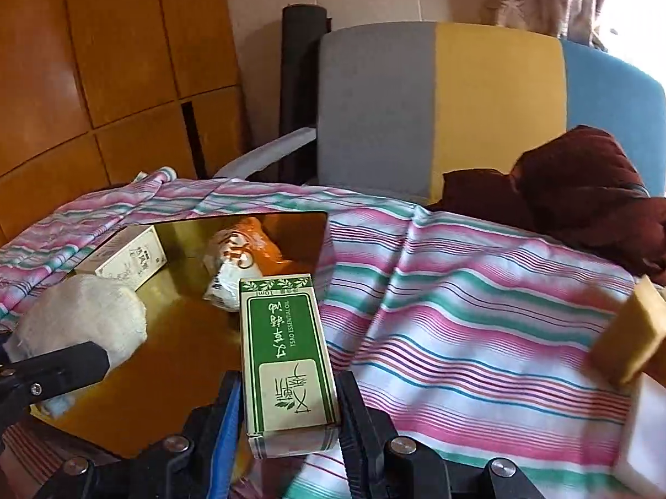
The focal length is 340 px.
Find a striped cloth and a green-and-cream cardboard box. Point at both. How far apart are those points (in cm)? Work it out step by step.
Striped cloth: at (465, 327), depth: about 25.4 cm
Green-and-cream cardboard box: at (293, 414), depth: about 10.1 cm
Offset across the image: about 14.6 cm
Depth offset = 25.4 - 10.1 = 15.3 cm
Distance = sqrt(offset across the image^2 + depth offset^2) = sqrt(14.6^2 + 15.3^2) = 21.1 cm
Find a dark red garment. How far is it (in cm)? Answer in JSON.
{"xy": [565, 190], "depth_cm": 32.4}
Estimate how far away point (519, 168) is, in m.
0.395
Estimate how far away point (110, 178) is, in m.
0.941
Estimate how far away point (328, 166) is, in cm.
103.2
